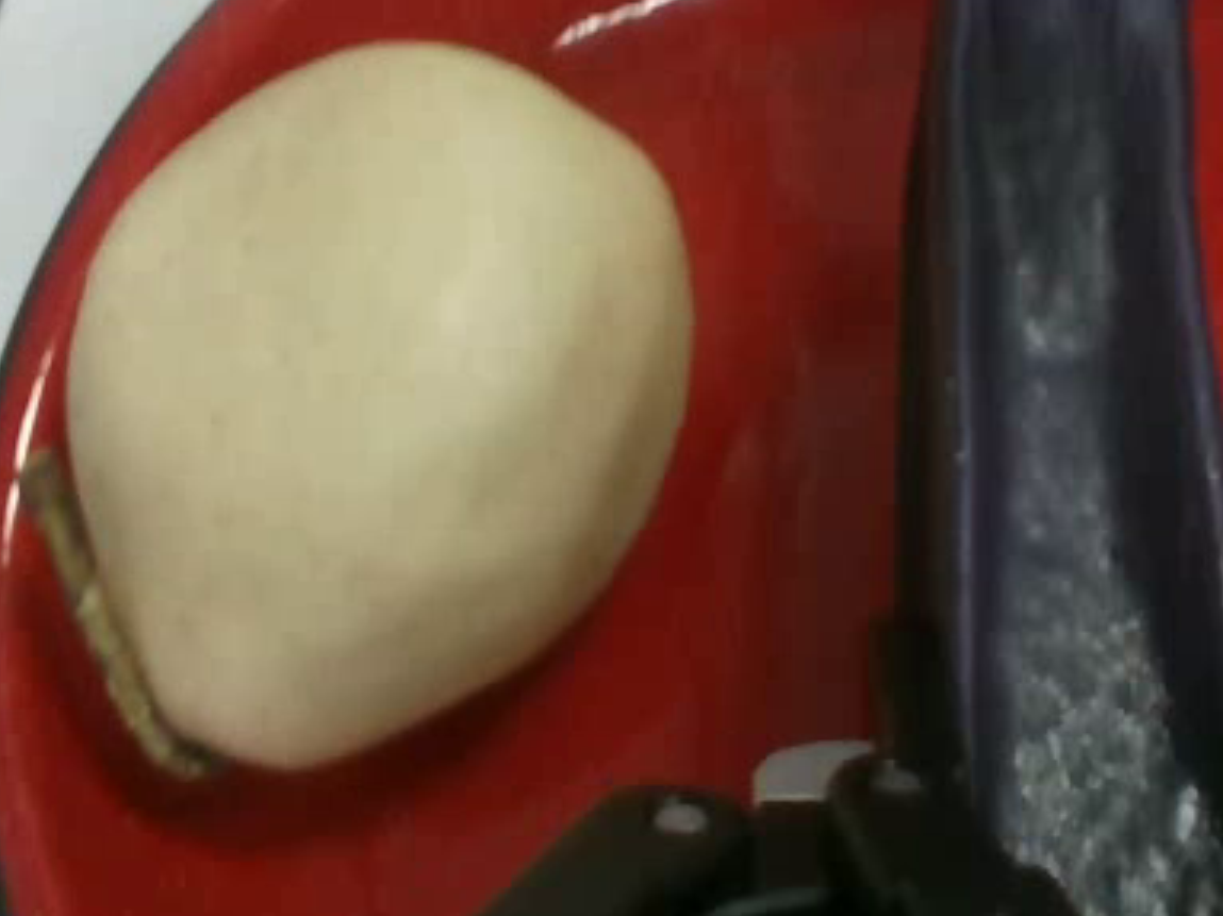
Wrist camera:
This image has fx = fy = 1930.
### Always grabbing the leftmost remaining item in view, which of the cream-coloured potato or the eggplant gets picked second?
[1] the cream-coloured potato
[2] the eggplant
2

### From the camera's view, which of right or left makes the statement 'the cream-coloured potato lies to the ___ of the eggplant' untrue?
[1] right
[2] left
1

